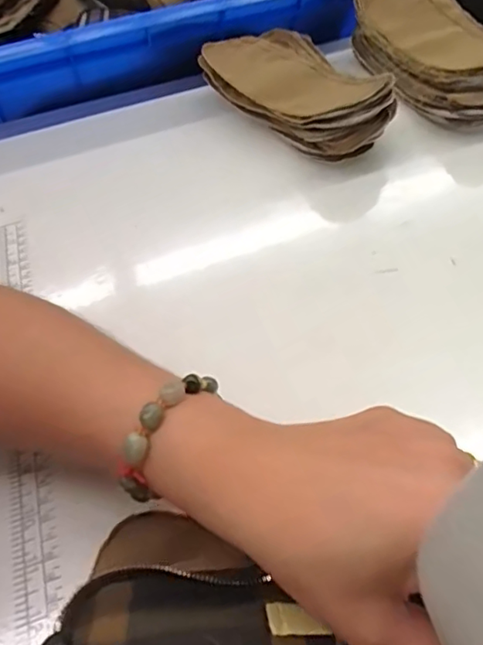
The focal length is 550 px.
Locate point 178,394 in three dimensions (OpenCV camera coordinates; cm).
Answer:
(-2.8, 3.2, 25.5)

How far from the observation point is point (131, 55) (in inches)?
21.59

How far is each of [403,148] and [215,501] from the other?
37.5 cm

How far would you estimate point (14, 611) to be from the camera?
27.7 cm

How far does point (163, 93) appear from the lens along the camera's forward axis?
1.869 ft

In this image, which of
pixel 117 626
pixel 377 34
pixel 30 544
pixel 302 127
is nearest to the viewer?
pixel 117 626

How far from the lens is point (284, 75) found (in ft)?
1.623

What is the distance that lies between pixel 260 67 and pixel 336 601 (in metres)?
0.452

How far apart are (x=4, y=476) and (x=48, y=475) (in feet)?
0.086

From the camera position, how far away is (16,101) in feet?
1.793

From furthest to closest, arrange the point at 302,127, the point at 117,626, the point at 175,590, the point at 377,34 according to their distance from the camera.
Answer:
1. the point at 377,34
2. the point at 302,127
3. the point at 175,590
4. the point at 117,626

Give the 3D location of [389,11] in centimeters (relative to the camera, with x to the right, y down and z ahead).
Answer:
(14.7, -30.9, 52.8)

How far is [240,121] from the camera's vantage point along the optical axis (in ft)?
1.721

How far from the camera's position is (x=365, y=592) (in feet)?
0.692

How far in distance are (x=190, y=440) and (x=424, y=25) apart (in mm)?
486

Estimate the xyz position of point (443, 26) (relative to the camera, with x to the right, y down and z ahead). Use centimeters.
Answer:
(19.7, -28.7, 51.7)

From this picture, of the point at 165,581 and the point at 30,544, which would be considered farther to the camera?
the point at 30,544

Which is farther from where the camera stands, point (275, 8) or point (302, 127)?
point (275, 8)

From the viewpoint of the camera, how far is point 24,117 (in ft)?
1.824

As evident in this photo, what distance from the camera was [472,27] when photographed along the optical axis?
0.516 meters

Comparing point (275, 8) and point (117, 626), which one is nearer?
point (117, 626)

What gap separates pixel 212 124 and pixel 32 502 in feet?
1.220

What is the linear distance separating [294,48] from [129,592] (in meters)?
0.491
